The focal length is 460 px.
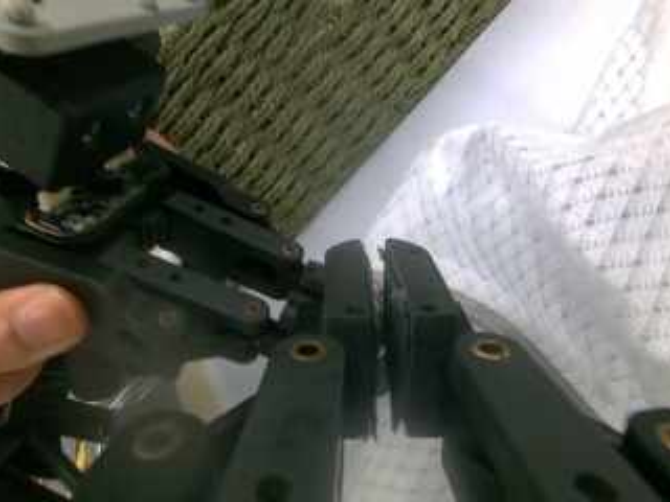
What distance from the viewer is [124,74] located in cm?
11.3

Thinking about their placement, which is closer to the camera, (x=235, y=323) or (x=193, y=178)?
(x=235, y=323)

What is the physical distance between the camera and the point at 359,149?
0.27 m

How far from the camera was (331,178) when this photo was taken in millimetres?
269

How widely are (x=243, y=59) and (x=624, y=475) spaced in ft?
0.73

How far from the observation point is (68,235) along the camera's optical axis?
0.12 meters

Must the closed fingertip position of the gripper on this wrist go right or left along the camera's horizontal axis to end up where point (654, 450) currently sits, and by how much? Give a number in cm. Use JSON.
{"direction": "right", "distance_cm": 2.8}

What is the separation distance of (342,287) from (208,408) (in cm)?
20.9

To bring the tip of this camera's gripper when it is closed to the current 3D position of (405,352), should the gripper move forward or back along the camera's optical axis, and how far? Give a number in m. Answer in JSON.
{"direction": "back", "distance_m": 0.034}

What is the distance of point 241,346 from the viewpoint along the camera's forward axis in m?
0.13

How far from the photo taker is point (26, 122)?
99mm

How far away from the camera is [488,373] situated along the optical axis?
0.207 ft

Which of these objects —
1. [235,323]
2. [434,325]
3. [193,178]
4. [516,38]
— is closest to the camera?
[434,325]

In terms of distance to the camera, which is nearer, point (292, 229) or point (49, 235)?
point (49, 235)

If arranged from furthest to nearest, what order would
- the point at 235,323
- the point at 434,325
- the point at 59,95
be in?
the point at 235,323, the point at 59,95, the point at 434,325

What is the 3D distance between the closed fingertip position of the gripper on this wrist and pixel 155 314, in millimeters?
56

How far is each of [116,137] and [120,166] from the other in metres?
0.02

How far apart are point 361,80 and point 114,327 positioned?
0.616 feet

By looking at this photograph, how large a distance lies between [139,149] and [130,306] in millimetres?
62

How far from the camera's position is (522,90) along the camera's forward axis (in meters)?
0.23

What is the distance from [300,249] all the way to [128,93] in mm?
67

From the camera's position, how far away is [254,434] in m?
0.05

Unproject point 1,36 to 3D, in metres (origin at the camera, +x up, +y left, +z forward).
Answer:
(0.041, 0.063, 0.086)

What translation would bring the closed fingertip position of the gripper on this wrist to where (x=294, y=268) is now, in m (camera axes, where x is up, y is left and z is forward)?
(0.001, 0.022, 0.034)

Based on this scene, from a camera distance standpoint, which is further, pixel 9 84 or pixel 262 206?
pixel 262 206

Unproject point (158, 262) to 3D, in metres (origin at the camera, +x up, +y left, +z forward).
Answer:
(-0.003, 0.049, 0.126)

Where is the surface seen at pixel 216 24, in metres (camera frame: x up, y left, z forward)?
(0.104, 0.054, 0.208)
